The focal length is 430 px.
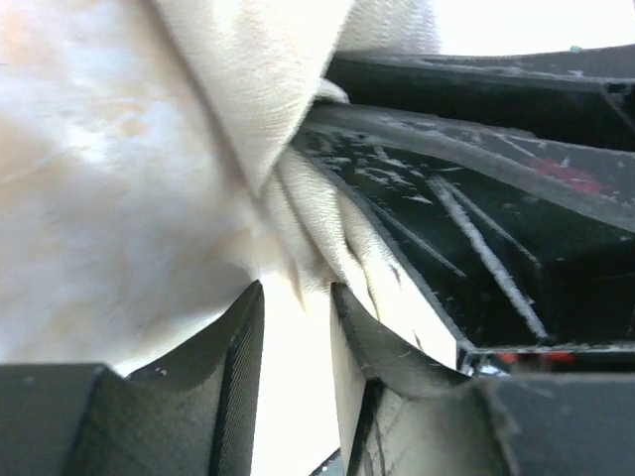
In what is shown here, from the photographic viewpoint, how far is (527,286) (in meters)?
0.106

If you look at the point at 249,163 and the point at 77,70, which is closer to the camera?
the point at 77,70

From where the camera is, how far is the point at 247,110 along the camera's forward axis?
0.098 m

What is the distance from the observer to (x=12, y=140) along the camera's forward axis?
3.00 inches

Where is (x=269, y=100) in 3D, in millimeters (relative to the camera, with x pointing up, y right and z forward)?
(30, -11, 94)

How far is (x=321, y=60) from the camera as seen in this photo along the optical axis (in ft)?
0.286

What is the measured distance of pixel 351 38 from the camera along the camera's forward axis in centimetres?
10.5

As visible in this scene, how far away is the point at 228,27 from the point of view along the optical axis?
0.085 metres

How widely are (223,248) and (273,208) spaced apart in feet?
0.071

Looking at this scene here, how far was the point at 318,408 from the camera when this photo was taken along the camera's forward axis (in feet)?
0.770

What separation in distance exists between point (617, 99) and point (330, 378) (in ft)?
0.615

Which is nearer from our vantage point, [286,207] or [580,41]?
[286,207]

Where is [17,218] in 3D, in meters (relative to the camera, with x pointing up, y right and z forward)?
(0.004, -0.060, 0.082)

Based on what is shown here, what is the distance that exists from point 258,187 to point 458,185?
0.188 ft

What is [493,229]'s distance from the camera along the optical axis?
0.103 meters

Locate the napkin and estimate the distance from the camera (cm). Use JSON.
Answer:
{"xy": [257, 89], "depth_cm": 9.3}

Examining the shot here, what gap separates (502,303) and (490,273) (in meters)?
0.010
